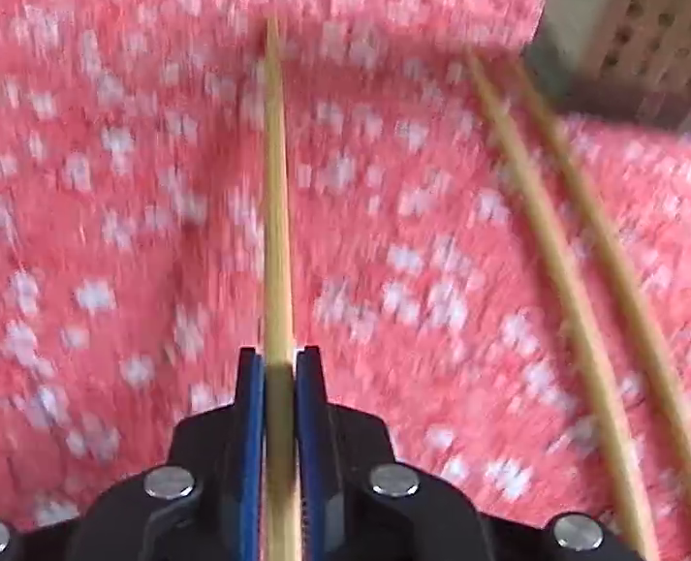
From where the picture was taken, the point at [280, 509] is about 0.105 meters away.
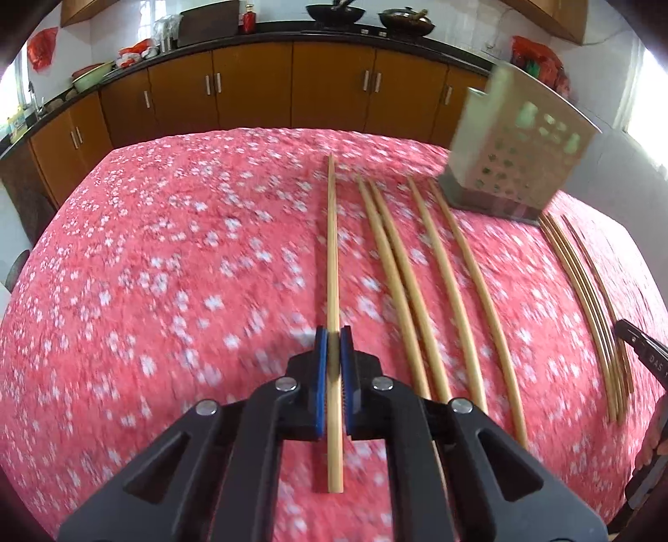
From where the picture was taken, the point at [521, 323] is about 0.146 meters away.
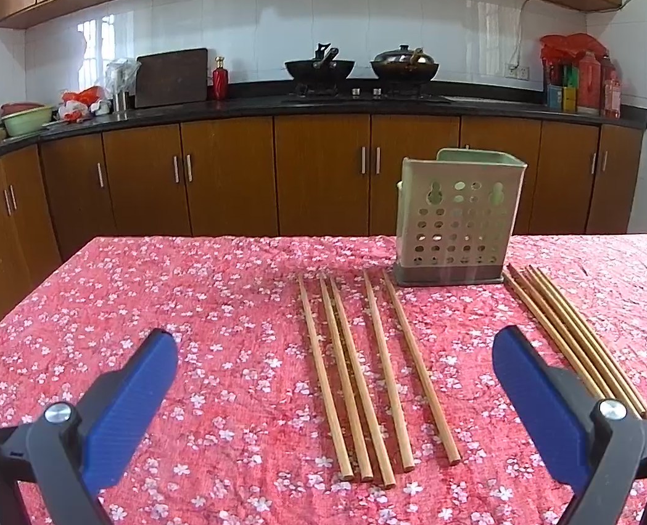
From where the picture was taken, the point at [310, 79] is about 1.516 meters away.
